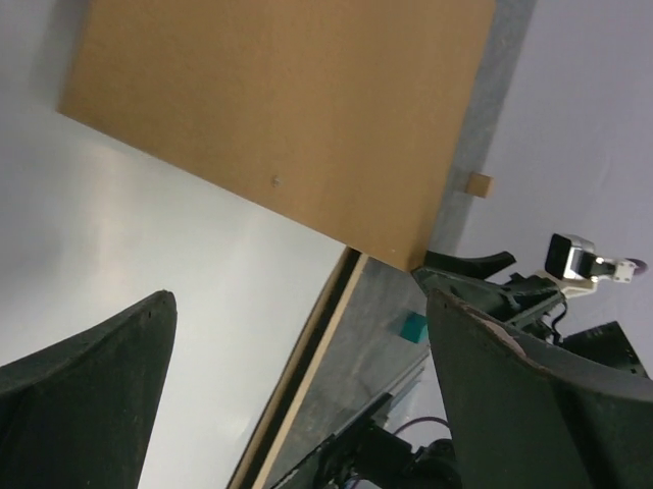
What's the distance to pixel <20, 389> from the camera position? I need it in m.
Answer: 0.069
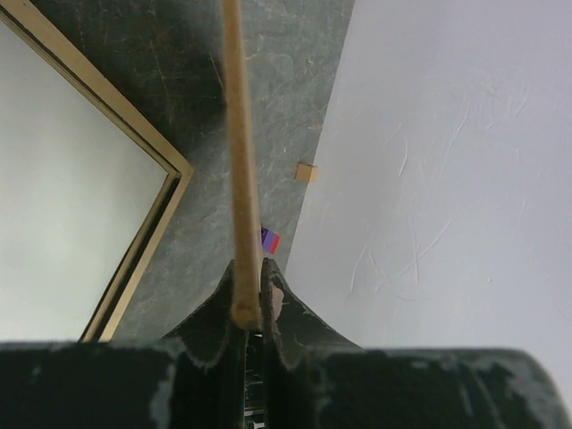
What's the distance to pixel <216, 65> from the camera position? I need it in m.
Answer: 0.439
